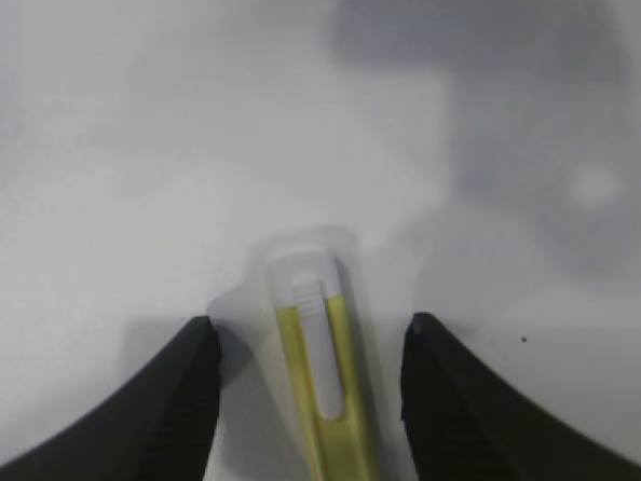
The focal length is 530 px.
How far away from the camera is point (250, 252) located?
0.405 ft

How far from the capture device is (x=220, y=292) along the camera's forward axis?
124 mm

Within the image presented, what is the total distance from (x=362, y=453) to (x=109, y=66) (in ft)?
0.34

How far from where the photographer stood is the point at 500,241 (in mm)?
128

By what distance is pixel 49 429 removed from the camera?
4.84 inches

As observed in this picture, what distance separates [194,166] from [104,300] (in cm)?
3.7

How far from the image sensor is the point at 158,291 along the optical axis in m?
0.12

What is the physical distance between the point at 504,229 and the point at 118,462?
3.81 inches

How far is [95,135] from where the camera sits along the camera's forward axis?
11.9 centimetres

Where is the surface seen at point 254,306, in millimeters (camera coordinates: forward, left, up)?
(124, 16, -16)

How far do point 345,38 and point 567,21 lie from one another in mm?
53

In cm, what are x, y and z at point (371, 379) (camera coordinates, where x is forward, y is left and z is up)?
(12.8, -1.2, -3.3)

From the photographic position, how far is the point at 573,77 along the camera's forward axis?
0.13 metres

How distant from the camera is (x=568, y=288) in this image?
0.13m

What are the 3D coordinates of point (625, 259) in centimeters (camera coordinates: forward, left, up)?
(13.0, -7.4, -0.4)

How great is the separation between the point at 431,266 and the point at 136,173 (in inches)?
2.84

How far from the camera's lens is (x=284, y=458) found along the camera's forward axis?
128 mm

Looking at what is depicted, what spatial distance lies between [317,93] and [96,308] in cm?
7.1
